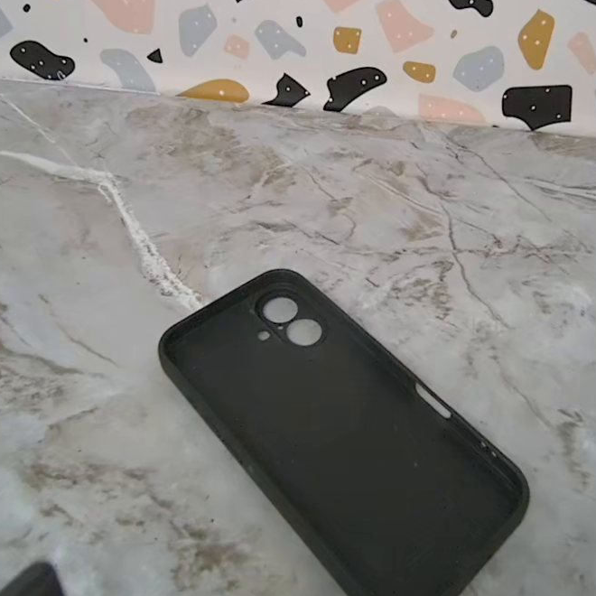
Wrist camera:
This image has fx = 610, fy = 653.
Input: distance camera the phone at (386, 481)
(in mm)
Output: Depth: 215 mm.
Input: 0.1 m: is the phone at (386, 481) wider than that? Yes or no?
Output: No.
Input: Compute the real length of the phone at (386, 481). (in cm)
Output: Maybe 15.0 cm.
